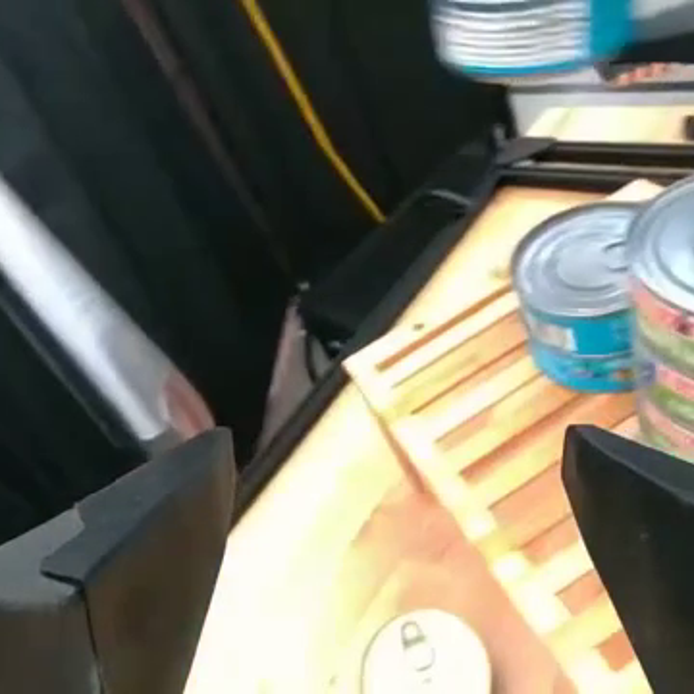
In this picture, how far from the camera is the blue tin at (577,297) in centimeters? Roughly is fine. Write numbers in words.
Twenty-nine centimetres.

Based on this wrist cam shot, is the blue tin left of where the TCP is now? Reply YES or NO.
NO.

